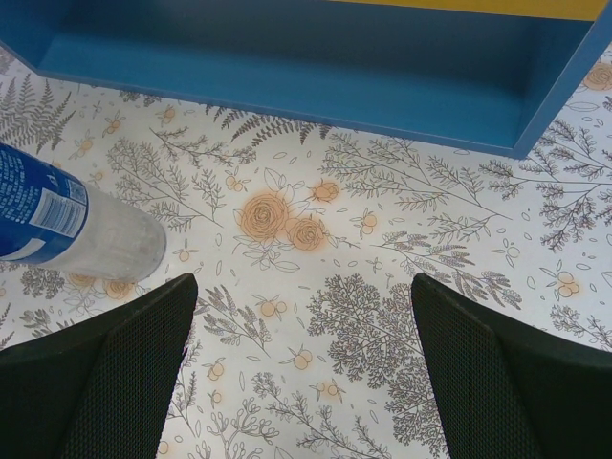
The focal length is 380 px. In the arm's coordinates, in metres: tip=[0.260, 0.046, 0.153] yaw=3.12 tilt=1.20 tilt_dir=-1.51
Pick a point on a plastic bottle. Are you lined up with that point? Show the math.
Plastic bottle: pixel (60, 224)
Going straight down, the gripper lands at: (341, 318)
Error right in the picture ≈ -0.155 m
Error up in the picture ≈ 0.045 m
Picture right, in the arm's axes = (cos(yaw), sin(yaw)) = (cos(3.12), sin(3.12)) = (-1.000, 0.022)
Picture up, in the arm's axes = (-sin(yaw), cos(yaw)) = (-0.022, -1.000)
Move = error right × picture right + error up × picture up = -0.155 × (-1.000, 0.022) + 0.045 × (-0.022, -1.000) = (0.154, -0.048) m
Goal = tip + move = (0.260, 0.046) + (0.154, -0.048) = (0.414, -0.002) m
Length of the move = √(0.154² + (-0.048)²) = 0.161 m
Lined up (within 0.02 m)? 0.161 ≥ 0.02, so no
